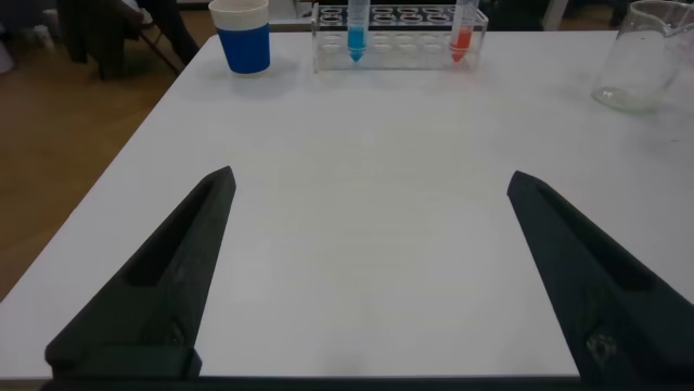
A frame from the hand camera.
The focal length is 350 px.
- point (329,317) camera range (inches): 9.5
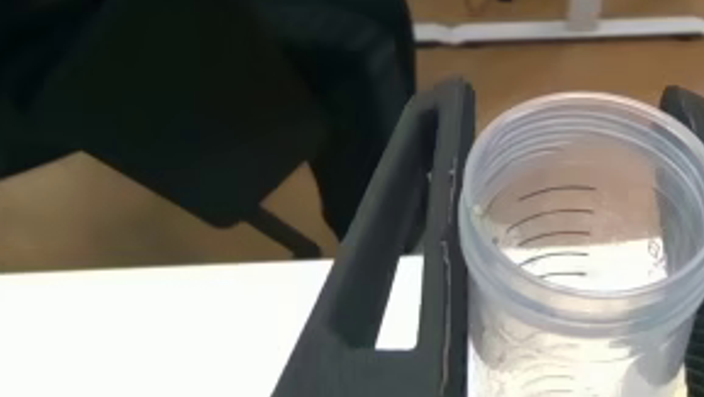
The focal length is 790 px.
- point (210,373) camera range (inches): 16.2
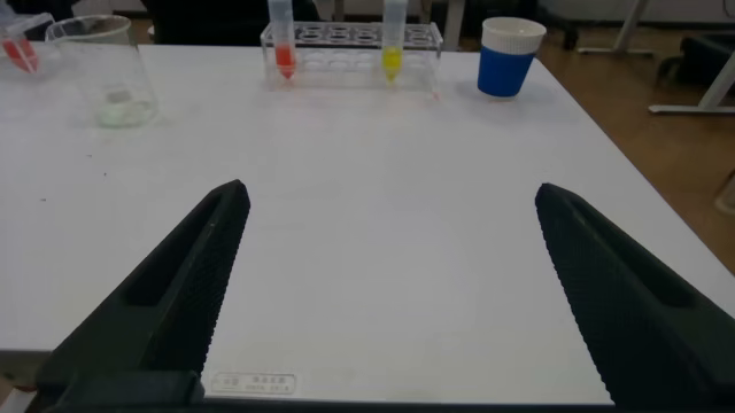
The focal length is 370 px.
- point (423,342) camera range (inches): 9.9
